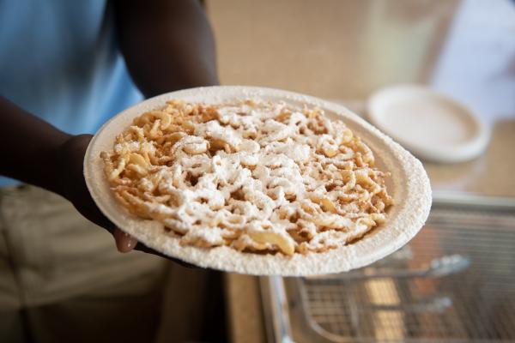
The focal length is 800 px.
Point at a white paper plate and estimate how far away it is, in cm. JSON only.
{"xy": [233, 261], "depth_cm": 49.0}
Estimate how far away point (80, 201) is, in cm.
56.3
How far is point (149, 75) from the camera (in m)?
0.72
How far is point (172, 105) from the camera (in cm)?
59.5
